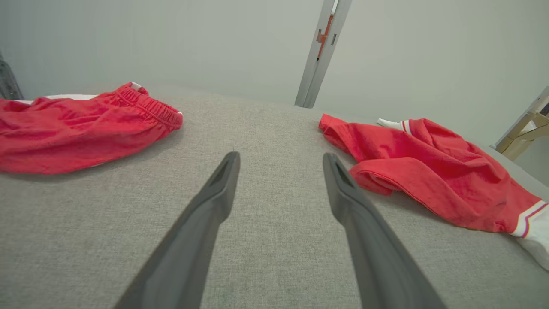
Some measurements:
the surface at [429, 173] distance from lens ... 256 millimetres
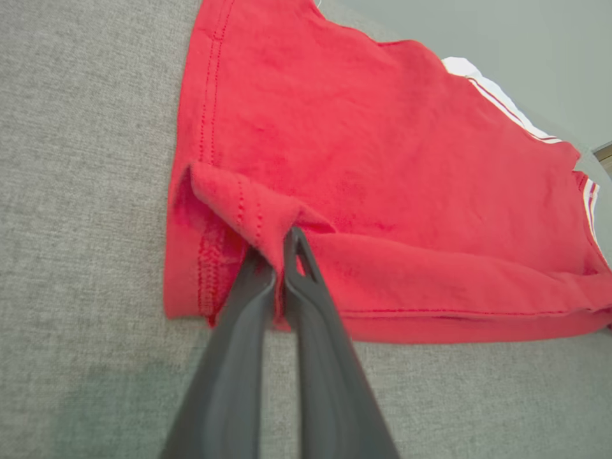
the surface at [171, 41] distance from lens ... 154 millimetres
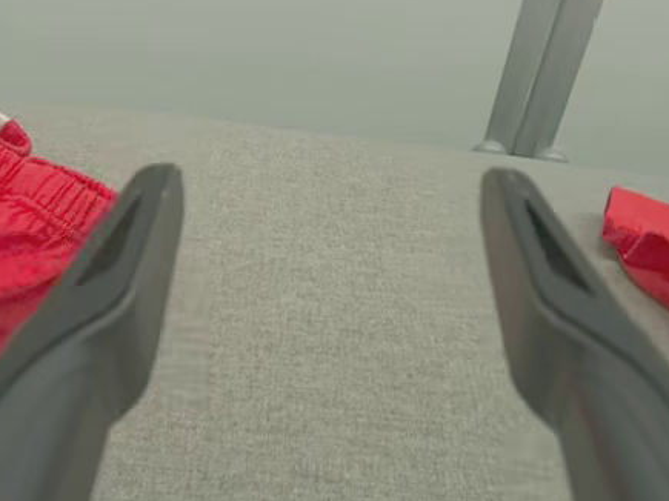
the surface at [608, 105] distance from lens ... 777 millimetres
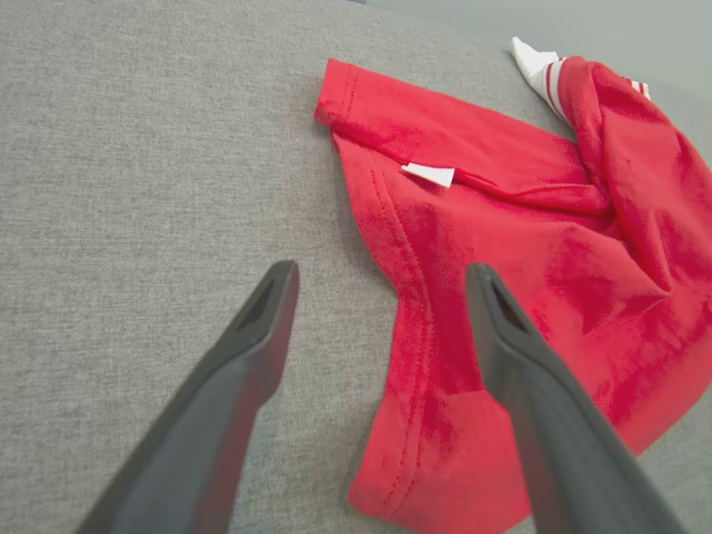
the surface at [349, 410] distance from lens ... 166 millimetres
